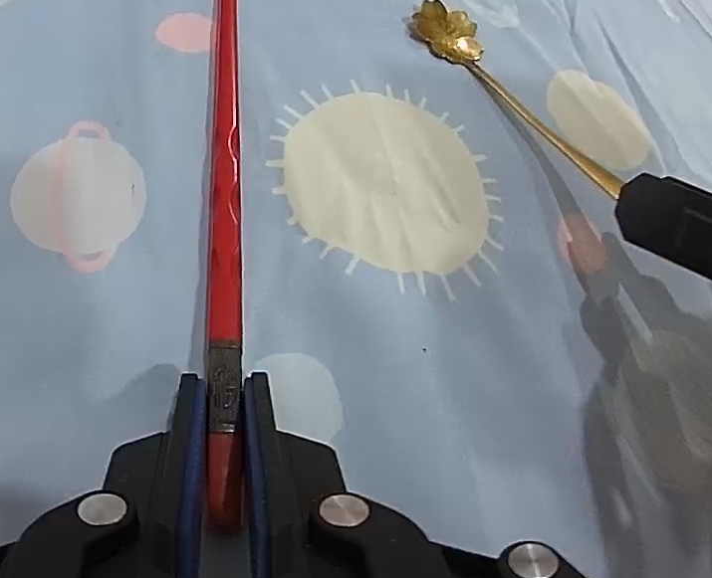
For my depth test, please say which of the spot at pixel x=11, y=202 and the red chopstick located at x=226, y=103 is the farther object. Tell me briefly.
The red chopstick located at x=226, y=103.
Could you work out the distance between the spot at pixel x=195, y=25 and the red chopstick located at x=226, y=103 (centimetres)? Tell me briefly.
They're about 3.6 centimetres apart.
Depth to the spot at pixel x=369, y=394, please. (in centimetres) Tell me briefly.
Estimated at 13.8 centimetres.
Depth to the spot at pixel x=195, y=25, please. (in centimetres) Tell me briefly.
17.5 centimetres or so.
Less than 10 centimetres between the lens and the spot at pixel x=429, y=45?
No
